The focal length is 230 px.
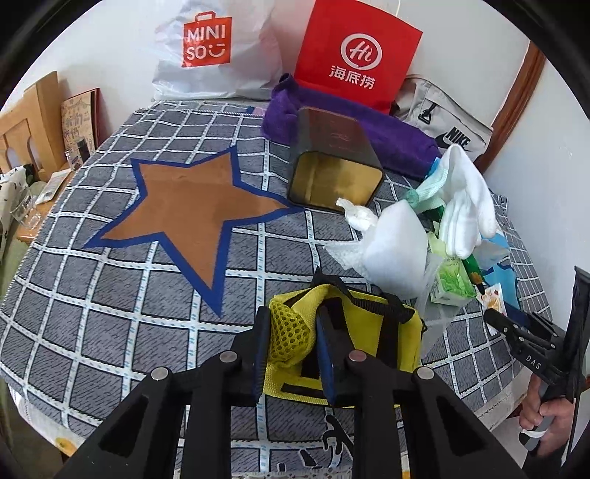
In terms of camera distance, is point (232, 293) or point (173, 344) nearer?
point (173, 344)

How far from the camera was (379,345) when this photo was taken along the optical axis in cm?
12.5

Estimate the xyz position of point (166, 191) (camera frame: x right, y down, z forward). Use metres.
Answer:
(-0.117, -0.061, 0.183)

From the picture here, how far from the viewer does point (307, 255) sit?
7.08 inches

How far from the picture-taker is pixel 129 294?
12.7cm

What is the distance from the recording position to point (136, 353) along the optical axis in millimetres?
109

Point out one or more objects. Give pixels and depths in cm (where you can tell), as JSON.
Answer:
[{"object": "checked cloth", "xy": [111, 295], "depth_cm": 12.1}, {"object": "purple towel", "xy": [387, 140]}, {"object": "red bag", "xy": [354, 63]}, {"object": "yellow pouch", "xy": [372, 328], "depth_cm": 12.7}, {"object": "gold tin", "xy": [332, 173], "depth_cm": 18.1}]

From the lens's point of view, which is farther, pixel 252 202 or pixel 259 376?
pixel 252 202

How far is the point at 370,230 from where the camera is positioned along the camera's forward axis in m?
0.179

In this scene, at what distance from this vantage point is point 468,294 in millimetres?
168

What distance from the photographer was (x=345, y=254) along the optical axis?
0.600 ft

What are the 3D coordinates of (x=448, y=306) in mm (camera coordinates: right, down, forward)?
(158, 50, 184)

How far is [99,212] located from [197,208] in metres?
0.100

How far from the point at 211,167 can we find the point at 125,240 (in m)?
0.117

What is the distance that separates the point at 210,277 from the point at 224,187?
0.096m

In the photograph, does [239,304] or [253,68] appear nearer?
[239,304]

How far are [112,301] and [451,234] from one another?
0.287 meters

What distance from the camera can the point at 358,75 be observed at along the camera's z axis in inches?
13.20
